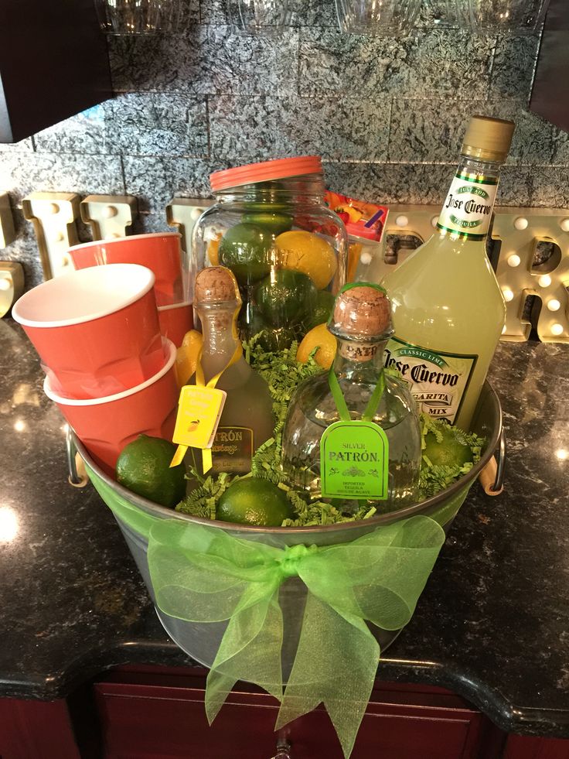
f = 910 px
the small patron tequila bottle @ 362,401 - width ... 0.098m
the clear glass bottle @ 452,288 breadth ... 0.101m
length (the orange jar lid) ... 0.102m
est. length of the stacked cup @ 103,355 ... 0.139m
